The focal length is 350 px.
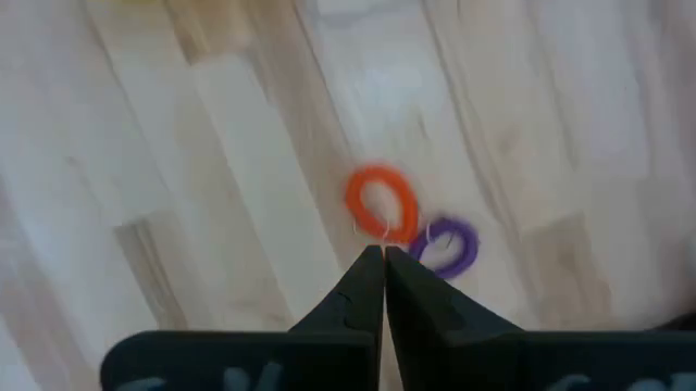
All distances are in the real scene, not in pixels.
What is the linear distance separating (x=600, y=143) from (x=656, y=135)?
4.2 cm

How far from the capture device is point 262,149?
0.233m

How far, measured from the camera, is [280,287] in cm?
24.2

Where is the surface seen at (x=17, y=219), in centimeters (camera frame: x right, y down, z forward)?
(-21.5, 1.4, 22.6)

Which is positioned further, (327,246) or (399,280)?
(327,246)

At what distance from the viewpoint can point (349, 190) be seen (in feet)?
0.782

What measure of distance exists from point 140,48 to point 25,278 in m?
0.169

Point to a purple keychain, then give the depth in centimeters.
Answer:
(446, 244), 24.6 centimeters

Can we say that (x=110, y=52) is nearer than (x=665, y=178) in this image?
Yes

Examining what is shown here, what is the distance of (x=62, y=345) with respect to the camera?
23.5 cm

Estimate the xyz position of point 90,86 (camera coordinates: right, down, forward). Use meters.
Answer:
(-0.165, -0.072, 0.222)

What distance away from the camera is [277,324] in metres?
0.244

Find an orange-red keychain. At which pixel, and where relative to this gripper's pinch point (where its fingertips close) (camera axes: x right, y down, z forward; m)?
(382, 203), offset (0.012, -0.015, 0.132)

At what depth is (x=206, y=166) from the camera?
0.232 m

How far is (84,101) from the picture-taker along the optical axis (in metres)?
0.223

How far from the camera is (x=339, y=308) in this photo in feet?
0.218

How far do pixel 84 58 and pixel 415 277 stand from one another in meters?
0.253

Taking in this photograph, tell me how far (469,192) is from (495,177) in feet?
0.070
